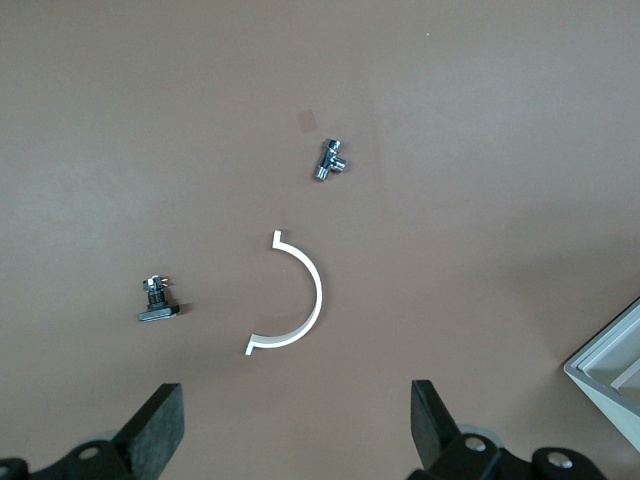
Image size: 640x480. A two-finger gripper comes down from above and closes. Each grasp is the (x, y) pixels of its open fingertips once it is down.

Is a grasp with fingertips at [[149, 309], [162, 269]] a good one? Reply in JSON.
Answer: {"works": false, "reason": "finger_hits_object"}

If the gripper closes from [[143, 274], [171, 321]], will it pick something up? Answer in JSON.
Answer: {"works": true}

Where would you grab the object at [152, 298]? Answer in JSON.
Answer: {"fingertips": [[136, 305], [185, 309]]}

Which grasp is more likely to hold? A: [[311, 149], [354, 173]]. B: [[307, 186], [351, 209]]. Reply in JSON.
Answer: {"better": "A", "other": "misses"}

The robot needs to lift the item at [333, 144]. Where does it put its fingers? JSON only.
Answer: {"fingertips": [[314, 155], [351, 169]]}

